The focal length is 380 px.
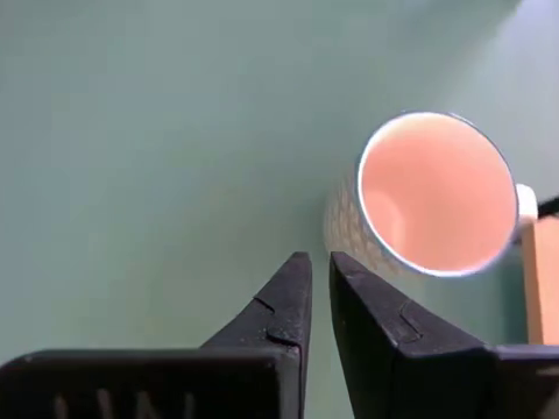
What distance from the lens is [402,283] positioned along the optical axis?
10.95 inches

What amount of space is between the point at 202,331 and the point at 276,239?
0.080 m

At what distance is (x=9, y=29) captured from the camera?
28.9cm

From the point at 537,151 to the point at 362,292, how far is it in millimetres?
339

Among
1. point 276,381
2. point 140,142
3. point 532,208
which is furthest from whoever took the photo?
point 140,142

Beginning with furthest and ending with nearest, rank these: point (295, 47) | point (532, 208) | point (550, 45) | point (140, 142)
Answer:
point (550, 45), point (295, 47), point (140, 142), point (532, 208)

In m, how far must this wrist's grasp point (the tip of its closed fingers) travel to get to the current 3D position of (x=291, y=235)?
0.168

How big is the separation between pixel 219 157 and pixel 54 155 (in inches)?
4.49

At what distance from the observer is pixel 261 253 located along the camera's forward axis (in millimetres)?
269

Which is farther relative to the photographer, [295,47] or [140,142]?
[295,47]

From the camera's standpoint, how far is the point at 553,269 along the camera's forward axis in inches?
9.55

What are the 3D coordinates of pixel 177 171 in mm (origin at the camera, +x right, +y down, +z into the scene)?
(-74, -28, 277)

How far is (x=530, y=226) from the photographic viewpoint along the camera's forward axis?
25.3cm

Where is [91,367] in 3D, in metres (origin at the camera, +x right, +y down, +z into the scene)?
(-0.017, 0.014, 0.034)

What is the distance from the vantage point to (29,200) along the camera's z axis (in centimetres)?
25.7

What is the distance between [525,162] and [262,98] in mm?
239

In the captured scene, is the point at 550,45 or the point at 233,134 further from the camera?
the point at 550,45

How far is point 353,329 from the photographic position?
82mm

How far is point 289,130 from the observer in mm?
299

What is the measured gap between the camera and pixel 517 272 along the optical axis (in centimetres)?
29.4

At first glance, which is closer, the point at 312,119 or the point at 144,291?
the point at 144,291

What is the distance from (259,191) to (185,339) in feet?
0.374

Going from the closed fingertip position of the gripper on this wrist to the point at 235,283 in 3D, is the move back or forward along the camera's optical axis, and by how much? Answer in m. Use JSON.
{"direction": "forward", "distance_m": 0.153}

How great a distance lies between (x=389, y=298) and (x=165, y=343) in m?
0.207

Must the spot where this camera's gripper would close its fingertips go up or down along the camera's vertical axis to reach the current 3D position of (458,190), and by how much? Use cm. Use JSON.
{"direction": "up", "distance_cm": 3.0}

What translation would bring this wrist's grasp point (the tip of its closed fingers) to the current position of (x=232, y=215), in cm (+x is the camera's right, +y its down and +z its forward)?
(-4.9, -1.4, 16.5)

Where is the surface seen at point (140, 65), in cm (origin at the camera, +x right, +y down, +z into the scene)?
(-10.8, -11.2, 29.6)
